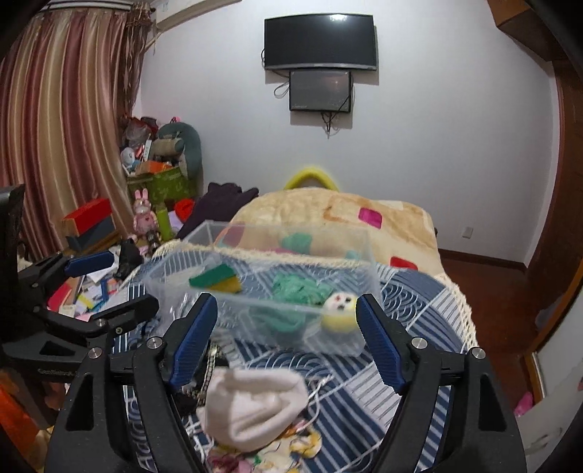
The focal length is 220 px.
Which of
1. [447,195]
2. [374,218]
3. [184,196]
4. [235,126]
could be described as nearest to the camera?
[374,218]

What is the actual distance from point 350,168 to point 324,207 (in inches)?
32.68

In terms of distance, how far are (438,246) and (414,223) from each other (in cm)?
107.9

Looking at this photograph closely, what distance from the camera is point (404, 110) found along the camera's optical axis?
111.3 cm

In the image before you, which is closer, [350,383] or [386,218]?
[350,383]

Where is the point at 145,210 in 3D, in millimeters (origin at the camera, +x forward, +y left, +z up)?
(970, 696, 155)

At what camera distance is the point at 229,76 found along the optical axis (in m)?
1.303

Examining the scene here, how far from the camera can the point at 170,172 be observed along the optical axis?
1.454m

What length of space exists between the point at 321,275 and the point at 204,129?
1.703m

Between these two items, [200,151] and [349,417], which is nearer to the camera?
[349,417]

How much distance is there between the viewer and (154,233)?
3.267ft

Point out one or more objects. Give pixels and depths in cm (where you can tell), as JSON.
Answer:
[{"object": "white sock", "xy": [255, 408], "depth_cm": 11.8}, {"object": "clear plastic box", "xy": [171, 287]}, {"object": "cloth", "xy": [412, 313], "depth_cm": 22.5}, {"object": "beige blanket", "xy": [328, 215], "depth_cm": 71.9}, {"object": "green-and-yellow sponge", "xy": [215, 278], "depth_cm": 28.9}, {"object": "small white-and-yellow plush", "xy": [341, 309]}]

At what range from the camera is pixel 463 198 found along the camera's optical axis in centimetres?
123.6

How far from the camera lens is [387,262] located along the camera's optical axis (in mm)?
548

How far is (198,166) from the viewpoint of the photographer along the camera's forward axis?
160.4cm

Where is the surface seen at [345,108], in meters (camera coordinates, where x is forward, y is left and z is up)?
(1.174, -0.371, 0.814)

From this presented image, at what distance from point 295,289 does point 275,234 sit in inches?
4.33

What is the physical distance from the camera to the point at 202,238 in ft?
1.117
